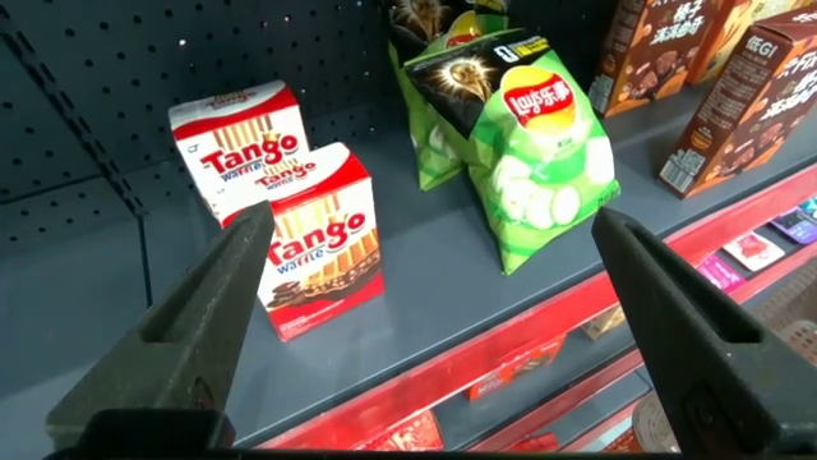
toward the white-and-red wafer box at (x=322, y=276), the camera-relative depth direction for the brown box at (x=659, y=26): closer
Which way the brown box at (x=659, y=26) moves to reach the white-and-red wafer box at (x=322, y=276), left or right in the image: left.
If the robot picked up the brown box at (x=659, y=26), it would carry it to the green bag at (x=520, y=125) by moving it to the left in the frame.
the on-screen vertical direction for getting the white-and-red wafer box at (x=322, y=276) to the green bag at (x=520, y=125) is up
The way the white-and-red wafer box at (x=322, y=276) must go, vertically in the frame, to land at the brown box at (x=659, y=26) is up.
